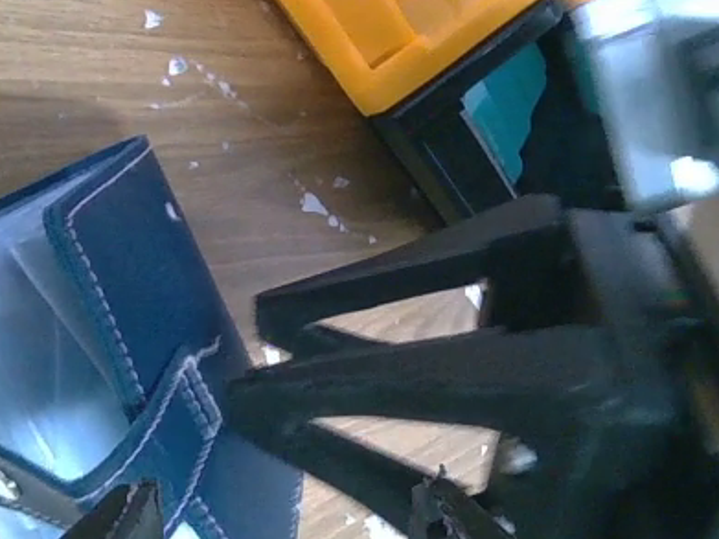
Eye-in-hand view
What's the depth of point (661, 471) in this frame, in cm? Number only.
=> 13.4
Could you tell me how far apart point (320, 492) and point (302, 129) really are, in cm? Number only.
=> 12.6
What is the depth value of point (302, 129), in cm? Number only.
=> 25.7
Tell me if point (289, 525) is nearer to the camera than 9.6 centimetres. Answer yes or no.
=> no
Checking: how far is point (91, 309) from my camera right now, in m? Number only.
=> 0.137
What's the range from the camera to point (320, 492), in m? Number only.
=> 0.246
